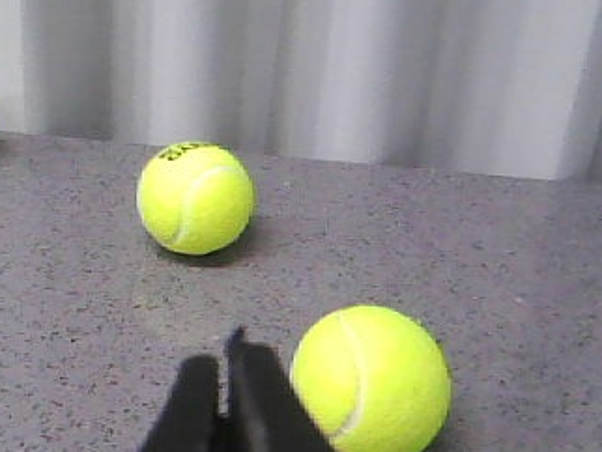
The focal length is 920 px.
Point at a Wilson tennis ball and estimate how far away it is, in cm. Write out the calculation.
Position in the image: (371, 376)
Edges: (328, 316), (423, 449)
Size in pixels = sqrt((423 - 328)^2 + (449 - 316)^2) = 163 px
Real size: about 6.6 cm
Depth = focal length * real size / size in pixels = 920 * 6.6 / 163 = 37.3 cm
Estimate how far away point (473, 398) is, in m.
0.444
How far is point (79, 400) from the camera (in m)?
0.425
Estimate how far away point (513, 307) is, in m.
0.520
